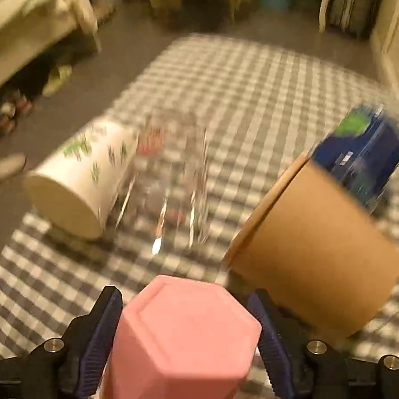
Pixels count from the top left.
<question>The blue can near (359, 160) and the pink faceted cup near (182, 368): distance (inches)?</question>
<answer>approximately 6.3 inches</answer>
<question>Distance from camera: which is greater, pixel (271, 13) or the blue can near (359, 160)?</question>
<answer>pixel (271, 13)</answer>
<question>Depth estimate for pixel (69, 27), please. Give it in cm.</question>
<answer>approximately 111.5 centimeters</answer>
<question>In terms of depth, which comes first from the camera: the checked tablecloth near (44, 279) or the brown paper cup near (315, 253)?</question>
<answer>the brown paper cup</answer>
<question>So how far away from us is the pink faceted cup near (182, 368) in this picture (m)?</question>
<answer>approximately 0.073 meters</answer>
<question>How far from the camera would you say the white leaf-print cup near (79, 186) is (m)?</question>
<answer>approximately 0.157 meters</answer>
